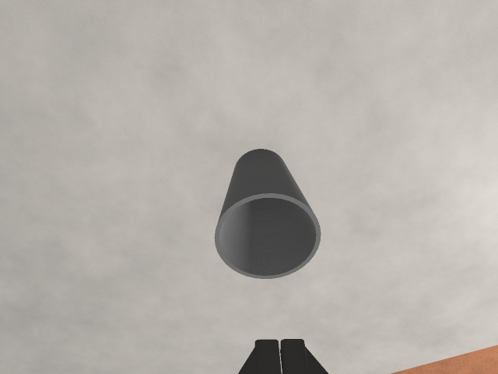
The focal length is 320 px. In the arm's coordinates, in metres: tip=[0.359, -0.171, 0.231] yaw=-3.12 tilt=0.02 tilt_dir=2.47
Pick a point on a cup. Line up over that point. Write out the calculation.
Cup: at (265, 222)
Spot straight below the gripper: (259, 166)
Offset right in the image ≈ 0.003 m
Offset up in the image ≈ -0.033 m
Image right, in the arm's axes = (cos(yaw), sin(yaw)) = (cos(-3.12), sin(-3.12)) = (-1.000, -0.022)
Image up, in the arm's axes = (-sin(yaw), cos(yaw)) = (0.022, -1.000)
Move = offset right · image right + offset up · image up = 0.003 · (-1.000, -0.022) + (-0.033) · (0.022, -1.000) = (-0.004, 0.033) m
New position = tip + move = (0.359, -0.171) + (-0.004, 0.033) = (0.355, -0.138) m
Length of the move = √((-0.004)² + 0.033²) = 0.033 m
Lined up before the move (within 0.02 m)? 0.033 ≥ 0.02, so no
